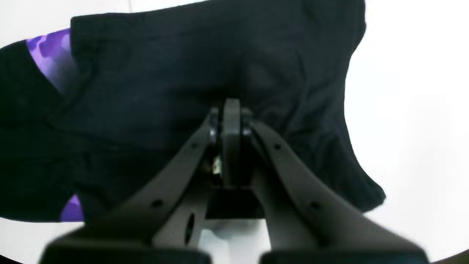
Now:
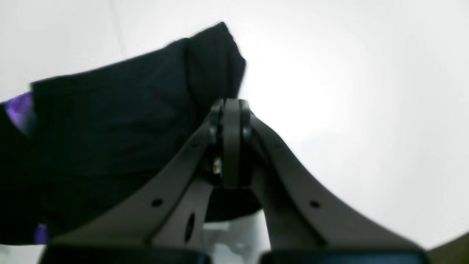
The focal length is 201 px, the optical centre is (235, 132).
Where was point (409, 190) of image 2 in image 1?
[449, 204]
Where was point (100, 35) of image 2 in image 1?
out of view
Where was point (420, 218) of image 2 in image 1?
[453, 235]
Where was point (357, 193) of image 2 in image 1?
[390, 199]
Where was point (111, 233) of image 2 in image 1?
on the gripper
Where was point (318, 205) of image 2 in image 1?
on the gripper
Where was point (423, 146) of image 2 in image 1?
out of view
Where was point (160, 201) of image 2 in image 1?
on the gripper
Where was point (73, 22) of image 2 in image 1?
out of view
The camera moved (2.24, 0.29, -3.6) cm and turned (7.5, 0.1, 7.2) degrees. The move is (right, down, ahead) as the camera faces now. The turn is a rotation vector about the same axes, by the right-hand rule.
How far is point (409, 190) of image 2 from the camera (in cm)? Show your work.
Match in image 1: (449, 204)
Lens distortion: too large to triangulate
Depth by eye ≈ 21.0 cm
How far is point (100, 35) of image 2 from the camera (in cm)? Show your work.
Match in image 1: out of view, so can't triangulate
Depth by eye ≈ 21.0 cm
